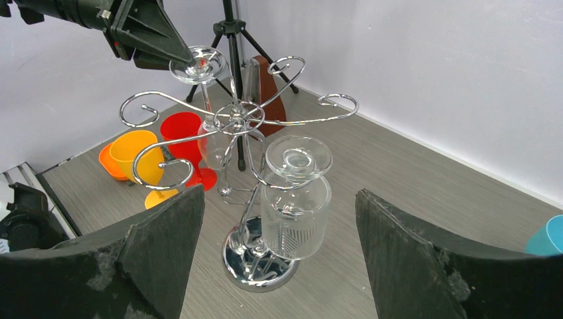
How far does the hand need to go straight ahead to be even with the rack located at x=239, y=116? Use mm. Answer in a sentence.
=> The axial distance from the jaws to the rack located at x=239, y=116 is 149 mm.
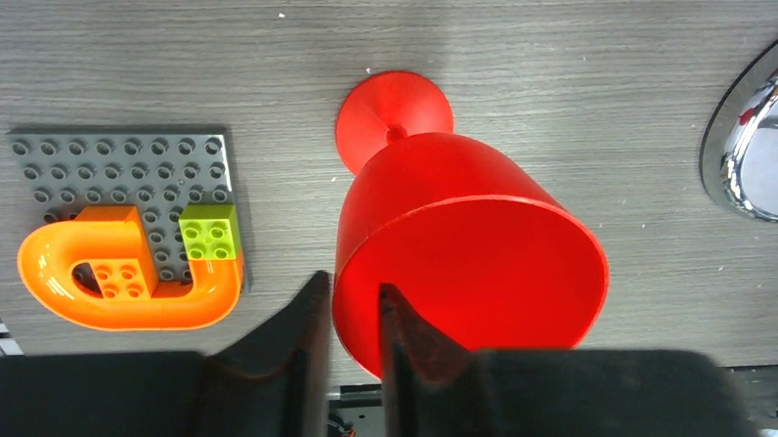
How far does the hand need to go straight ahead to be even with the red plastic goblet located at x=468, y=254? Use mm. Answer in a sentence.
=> The axial distance from the jaws to the red plastic goblet located at x=468, y=254 is 23 mm.
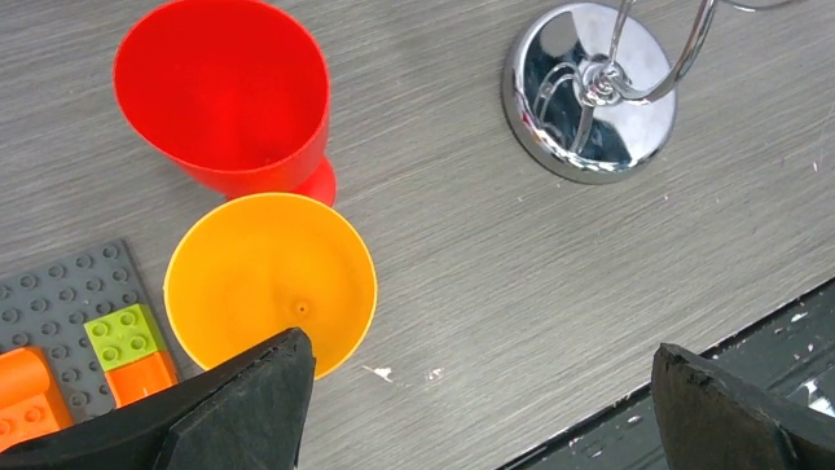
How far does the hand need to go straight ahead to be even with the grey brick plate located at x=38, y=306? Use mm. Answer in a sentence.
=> The axial distance from the jaws to the grey brick plate located at x=38, y=306 is 129 mm.
